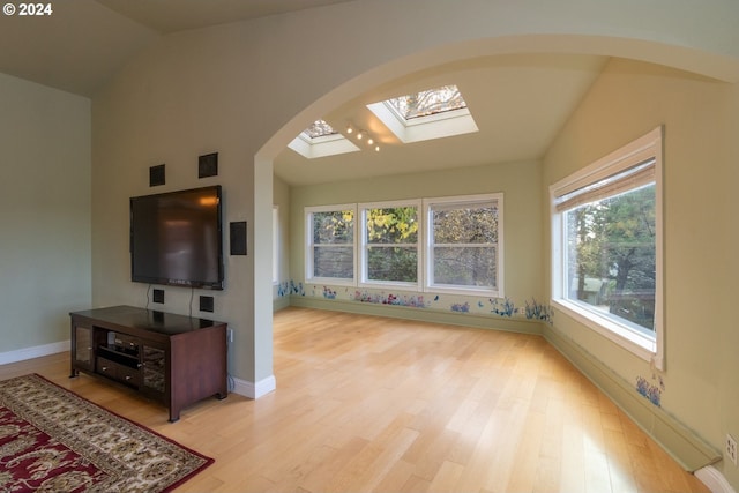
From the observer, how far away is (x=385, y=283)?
5.68m

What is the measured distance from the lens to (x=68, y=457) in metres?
1.92

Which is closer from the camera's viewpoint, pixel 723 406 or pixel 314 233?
pixel 723 406

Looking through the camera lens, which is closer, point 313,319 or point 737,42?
point 737,42

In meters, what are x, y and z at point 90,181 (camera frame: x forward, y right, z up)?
(4.14, -3.41, 0.79)

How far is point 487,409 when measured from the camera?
2477mm

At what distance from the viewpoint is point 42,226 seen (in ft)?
12.4

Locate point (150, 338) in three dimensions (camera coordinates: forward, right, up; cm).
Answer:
(246, -159, -67)

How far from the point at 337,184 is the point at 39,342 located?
4.41 m

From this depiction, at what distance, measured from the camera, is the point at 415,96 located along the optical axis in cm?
397

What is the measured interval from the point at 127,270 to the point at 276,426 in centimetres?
266

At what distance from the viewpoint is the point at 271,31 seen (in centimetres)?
270

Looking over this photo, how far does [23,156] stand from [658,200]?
19.0 feet

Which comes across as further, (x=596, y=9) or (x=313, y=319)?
(x=313, y=319)

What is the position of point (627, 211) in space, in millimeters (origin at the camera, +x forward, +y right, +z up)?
(2604, 1985, 266)

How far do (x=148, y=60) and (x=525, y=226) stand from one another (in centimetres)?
481

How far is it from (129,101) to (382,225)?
12.1 feet

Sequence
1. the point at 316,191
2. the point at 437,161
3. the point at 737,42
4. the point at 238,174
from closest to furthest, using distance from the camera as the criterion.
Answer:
1. the point at 737,42
2. the point at 238,174
3. the point at 437,161
4. the point at 316,191

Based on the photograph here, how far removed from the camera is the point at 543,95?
10.3 ft

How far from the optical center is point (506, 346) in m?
3.97

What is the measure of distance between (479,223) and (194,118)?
3.77 meters

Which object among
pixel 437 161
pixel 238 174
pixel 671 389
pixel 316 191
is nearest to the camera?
pixel 671 389

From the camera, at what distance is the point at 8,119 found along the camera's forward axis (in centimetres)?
358
